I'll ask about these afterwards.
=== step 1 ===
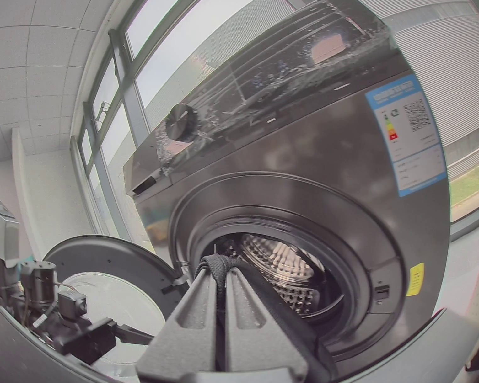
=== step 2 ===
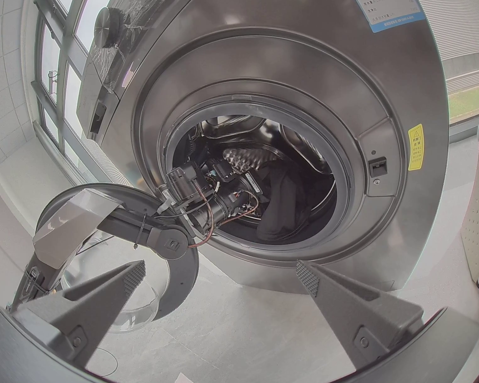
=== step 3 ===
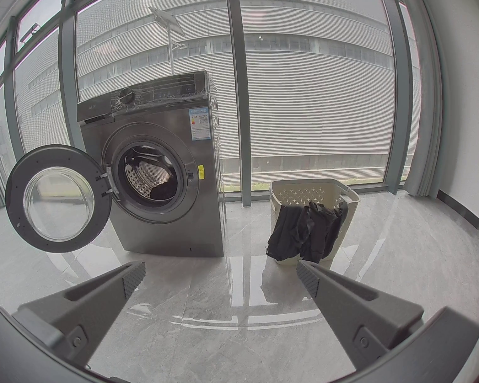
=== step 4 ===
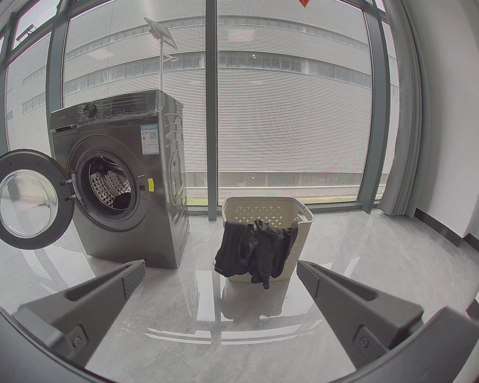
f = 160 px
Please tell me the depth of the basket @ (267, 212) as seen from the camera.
87 cm
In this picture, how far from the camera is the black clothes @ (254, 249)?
58 cm
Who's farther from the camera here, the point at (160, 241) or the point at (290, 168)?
the point at (290, 168)
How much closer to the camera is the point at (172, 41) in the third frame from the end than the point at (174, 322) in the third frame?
38 cm
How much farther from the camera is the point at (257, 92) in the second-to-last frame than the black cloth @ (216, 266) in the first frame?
94 cm
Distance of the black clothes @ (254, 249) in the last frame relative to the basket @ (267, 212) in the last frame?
32 cm
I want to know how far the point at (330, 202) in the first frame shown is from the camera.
17 cm
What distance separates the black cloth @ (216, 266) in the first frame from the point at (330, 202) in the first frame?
15 cm
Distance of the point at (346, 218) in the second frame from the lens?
23 cm
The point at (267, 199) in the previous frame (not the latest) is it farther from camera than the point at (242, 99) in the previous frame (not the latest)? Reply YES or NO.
YES
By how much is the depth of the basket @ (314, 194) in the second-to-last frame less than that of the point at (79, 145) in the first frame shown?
160 cm
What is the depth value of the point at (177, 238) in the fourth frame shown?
77 cm
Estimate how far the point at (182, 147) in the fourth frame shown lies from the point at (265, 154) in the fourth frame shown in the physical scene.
66 cm
